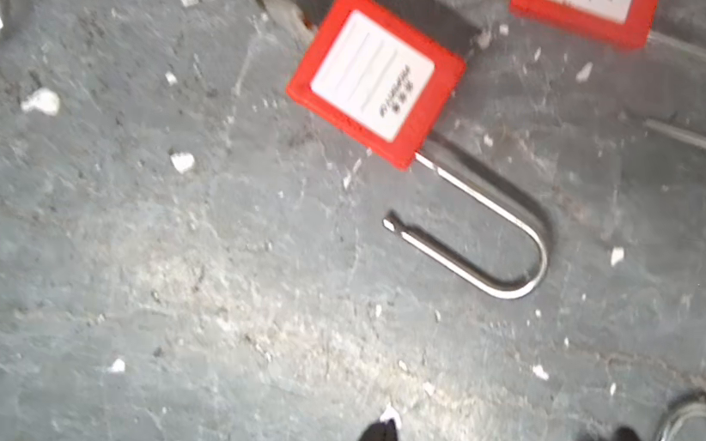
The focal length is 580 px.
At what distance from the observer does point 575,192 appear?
0.192 m

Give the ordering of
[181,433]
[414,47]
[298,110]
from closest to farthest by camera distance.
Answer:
[414,47] → [298,110] → [181,433]

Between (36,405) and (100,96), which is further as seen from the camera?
(36,405)

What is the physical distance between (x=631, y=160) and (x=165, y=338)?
0.572 feet

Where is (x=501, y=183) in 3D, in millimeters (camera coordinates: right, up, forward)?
(52, 12, 198)

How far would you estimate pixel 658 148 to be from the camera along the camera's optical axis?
7.20 inches

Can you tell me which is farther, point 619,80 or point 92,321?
point 92,321

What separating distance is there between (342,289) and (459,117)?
70mm

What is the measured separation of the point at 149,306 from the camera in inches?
9.28

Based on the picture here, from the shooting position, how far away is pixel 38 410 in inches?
9.92

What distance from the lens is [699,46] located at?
0.560ft

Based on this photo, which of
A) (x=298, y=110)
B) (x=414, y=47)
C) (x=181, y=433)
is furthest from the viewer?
(x=181, y=433)

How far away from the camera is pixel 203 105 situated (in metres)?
0.218

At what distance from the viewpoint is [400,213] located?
0.209 meters

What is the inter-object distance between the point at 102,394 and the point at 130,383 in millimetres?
11

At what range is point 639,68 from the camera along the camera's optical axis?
180 millimetres

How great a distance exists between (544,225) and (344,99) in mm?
79

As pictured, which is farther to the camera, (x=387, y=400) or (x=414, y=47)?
(x=387, y=400)

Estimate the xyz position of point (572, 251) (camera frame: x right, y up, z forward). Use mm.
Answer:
(77, -11, 196)

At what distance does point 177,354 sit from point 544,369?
130 millimetres

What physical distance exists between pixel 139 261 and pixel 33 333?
4.5cm

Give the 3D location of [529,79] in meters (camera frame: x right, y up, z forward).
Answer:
(0.060, 0.045, 0.190)

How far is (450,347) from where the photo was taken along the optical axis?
0.213 m
